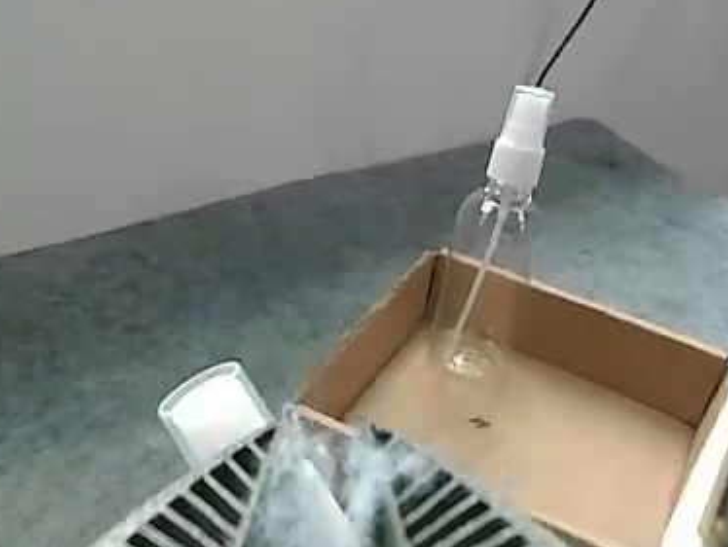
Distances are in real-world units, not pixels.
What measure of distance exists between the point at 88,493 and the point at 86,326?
4.60 inches

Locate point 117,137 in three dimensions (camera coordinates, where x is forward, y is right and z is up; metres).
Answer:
(0.491, -0.138, 0.076)

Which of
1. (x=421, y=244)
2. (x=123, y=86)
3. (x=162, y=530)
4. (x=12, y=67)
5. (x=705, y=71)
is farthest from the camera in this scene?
(x=705, y=71)

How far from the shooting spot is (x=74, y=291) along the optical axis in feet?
1.556

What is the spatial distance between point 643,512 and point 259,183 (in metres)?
0.311

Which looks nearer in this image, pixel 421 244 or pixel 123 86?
pixel 123 86

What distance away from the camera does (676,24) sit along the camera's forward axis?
30.19 inches

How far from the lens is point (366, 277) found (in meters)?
0.531

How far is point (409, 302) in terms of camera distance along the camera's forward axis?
458 mm

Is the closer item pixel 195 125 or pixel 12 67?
pixel 12 67

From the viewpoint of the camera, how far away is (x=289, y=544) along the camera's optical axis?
11.3 cm

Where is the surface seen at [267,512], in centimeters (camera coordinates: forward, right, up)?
(11.3, -1.2, -3.1)

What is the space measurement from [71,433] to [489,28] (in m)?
0.416

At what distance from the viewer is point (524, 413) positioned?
0.439 meters

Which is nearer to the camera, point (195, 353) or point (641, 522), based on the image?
point (641, 522)

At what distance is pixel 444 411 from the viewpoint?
0.431 meters

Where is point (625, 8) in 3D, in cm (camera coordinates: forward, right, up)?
(71.9, 21.0, 21.2)

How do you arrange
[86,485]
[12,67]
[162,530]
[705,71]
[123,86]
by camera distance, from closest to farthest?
[162,530] < [86,485] < [12,67] < [123,86] < [705,71]

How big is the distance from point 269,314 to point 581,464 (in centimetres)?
18.3

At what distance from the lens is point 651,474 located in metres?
0.413

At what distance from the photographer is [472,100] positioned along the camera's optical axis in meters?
0.664

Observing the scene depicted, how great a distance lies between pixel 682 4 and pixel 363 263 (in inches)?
16.02

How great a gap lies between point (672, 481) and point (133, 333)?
27.4cm
